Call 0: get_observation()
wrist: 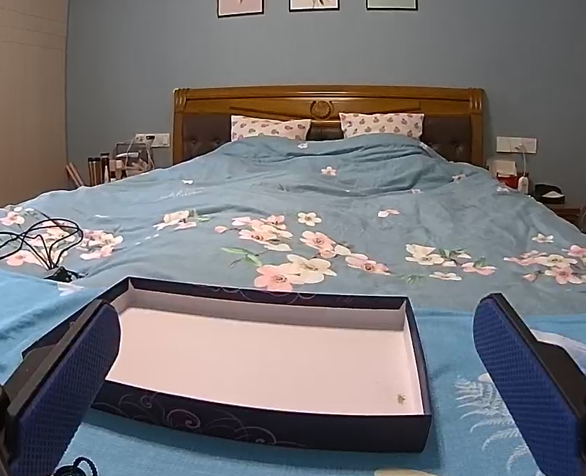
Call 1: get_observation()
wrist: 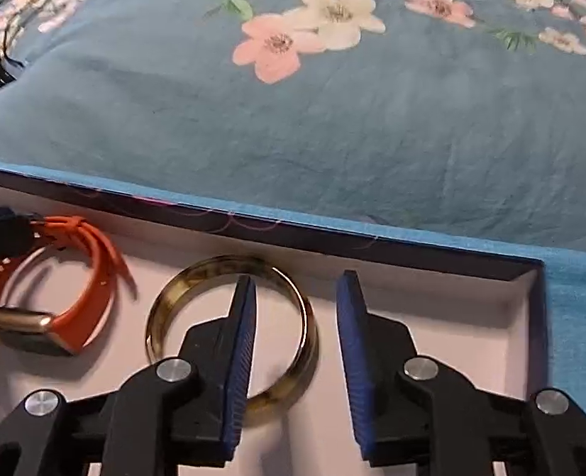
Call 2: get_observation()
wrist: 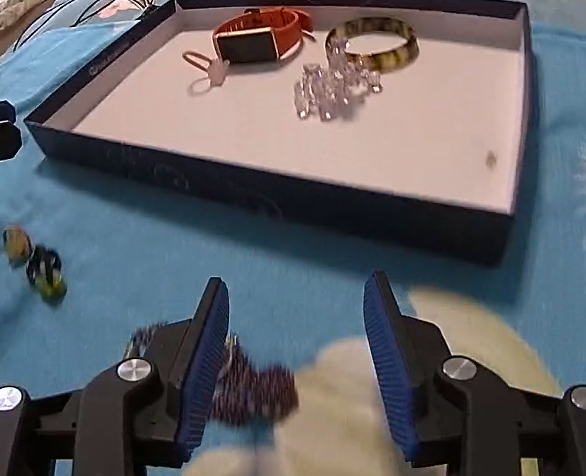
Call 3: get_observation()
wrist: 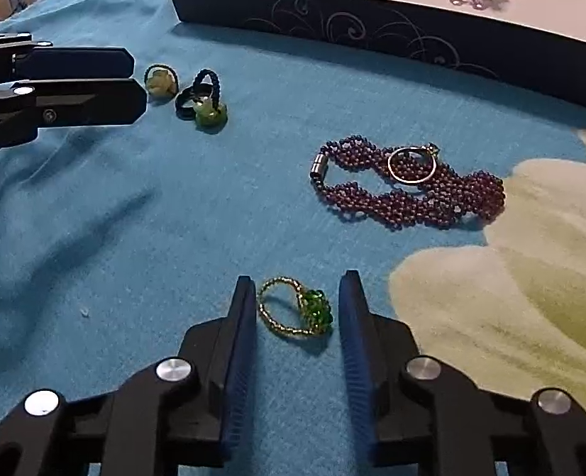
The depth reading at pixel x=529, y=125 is 0.5 ft.
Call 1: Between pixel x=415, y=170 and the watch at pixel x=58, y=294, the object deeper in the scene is pixel x=415, y=170.
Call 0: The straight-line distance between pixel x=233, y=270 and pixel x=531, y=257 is 2.1 ft.
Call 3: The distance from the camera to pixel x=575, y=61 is 0.5 ft.
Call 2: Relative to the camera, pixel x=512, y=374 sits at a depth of 0.4 ft.
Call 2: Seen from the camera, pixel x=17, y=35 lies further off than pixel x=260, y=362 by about 5.1 ft.
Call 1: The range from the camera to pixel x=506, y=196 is 0.9 ft.
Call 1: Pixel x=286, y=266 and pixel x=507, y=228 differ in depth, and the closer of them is pixel x=286, y=266.
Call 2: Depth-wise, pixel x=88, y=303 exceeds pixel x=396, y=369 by 0.3 ft.
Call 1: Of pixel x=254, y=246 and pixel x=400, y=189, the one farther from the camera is pixel x=400, y=189.
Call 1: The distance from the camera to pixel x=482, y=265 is 0.4 ft.
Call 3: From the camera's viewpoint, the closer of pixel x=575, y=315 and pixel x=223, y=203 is pixel x=575, y=315.
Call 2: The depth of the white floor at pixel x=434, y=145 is 0.7 ft.
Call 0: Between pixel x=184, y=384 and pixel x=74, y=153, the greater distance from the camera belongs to pixel x=74, y=153.
